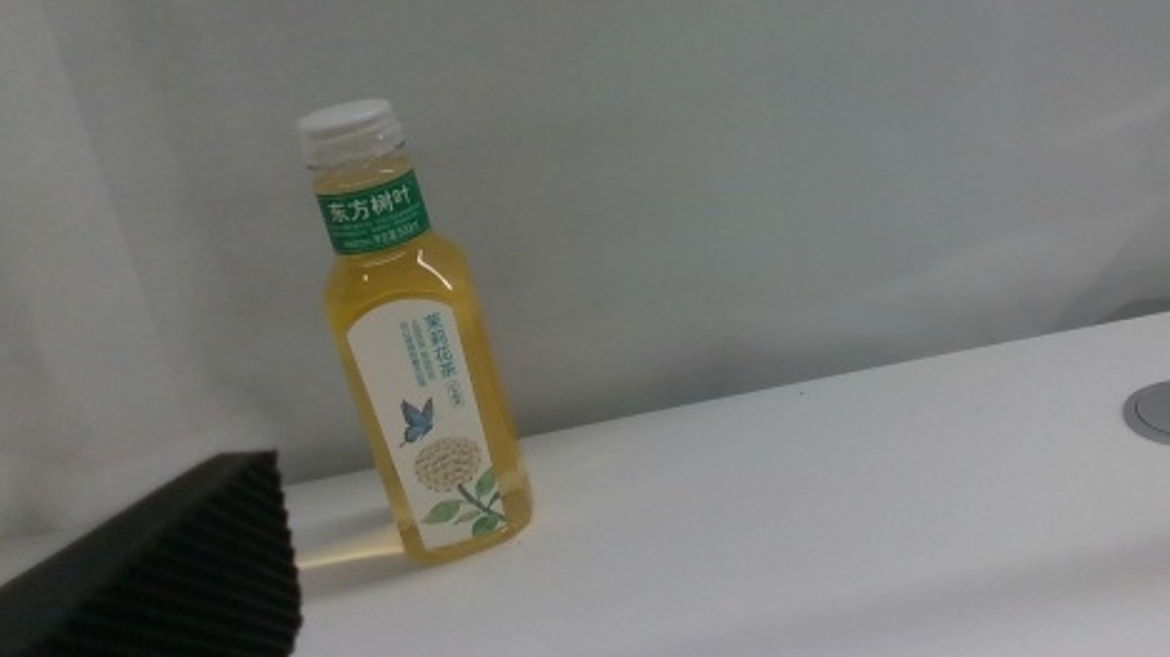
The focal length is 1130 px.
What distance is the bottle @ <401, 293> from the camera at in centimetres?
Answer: 48.3 centimetres
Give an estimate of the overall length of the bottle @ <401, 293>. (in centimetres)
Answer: 21.2 centimetres
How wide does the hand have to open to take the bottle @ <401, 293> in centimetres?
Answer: 6.2 centimetres
